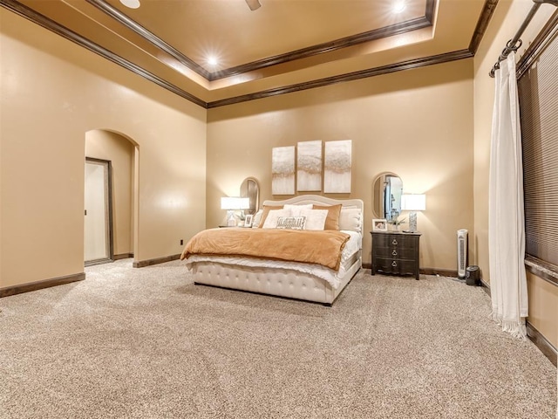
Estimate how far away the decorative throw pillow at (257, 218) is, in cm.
523.0
